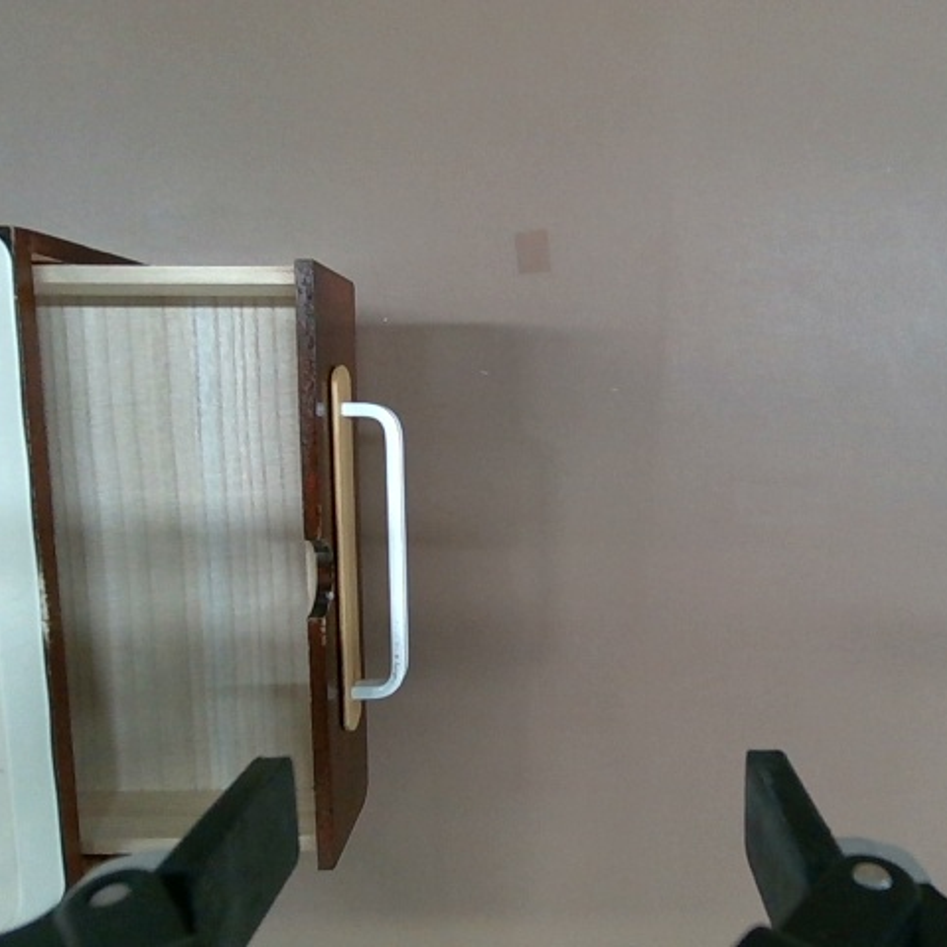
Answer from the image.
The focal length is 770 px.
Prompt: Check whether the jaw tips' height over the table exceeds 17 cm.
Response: Yep.

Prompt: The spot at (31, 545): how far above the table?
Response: It's 20.6 cm up.

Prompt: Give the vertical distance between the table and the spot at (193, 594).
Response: Its height is 15.0 cm.

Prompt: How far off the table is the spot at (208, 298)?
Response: It's 14.9 cm up.

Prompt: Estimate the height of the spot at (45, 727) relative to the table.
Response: Its height is 20.9 cm.

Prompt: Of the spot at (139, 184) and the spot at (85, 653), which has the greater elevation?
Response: It's the spot at (85, 653).

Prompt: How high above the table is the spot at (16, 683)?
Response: It's 22.7 cm up.

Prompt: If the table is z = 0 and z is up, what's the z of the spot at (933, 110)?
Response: It's 0.0 cm up.

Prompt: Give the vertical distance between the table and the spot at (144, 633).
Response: Its height is 15.3 cm.

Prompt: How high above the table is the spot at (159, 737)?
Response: Its height is 15.2 cm.

